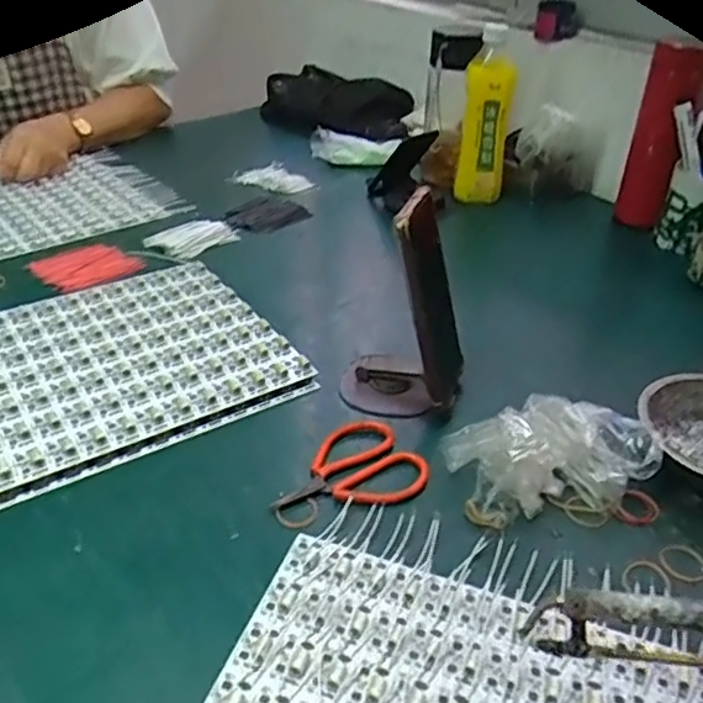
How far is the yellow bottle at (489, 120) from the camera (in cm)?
87.2
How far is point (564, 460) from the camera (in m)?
0.468
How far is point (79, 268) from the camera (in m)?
0.769
